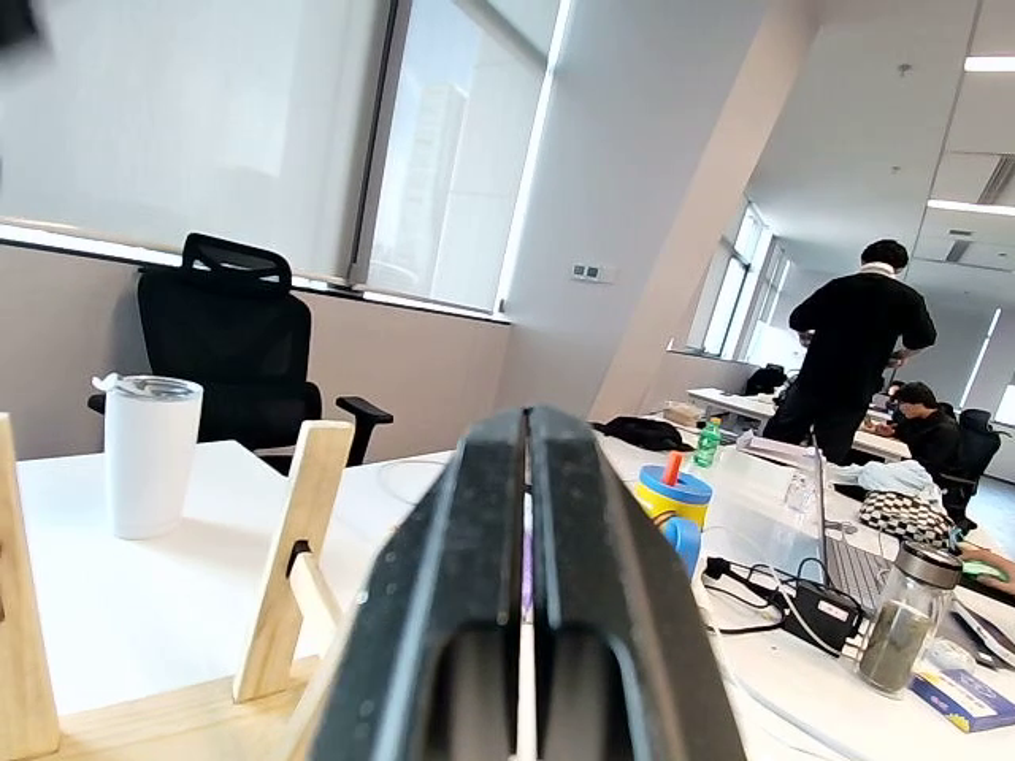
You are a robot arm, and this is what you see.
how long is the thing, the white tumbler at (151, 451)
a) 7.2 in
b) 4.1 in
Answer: a)
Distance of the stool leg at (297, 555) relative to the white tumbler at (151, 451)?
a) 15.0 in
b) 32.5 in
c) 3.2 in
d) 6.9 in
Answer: a)
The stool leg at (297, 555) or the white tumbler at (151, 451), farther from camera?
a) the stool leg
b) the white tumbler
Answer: b)
